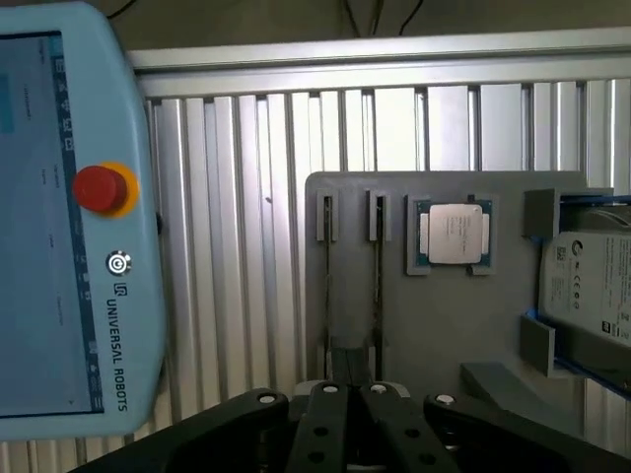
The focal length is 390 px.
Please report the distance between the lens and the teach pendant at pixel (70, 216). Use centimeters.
26.4
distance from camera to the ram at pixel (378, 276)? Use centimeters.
28.5
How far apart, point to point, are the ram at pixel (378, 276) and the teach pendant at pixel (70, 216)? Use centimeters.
21.9
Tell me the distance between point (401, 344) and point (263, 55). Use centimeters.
24.1
